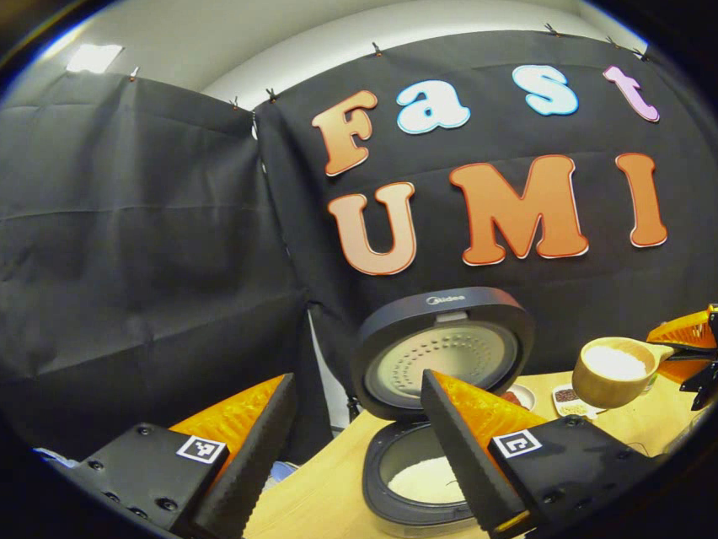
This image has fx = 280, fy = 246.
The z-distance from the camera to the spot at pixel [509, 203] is 61 cm.
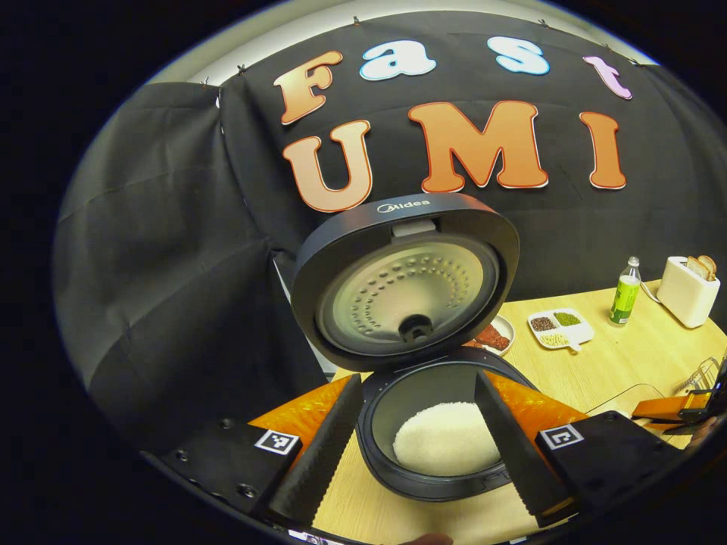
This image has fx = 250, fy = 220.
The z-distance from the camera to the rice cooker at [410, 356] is 31 cm.
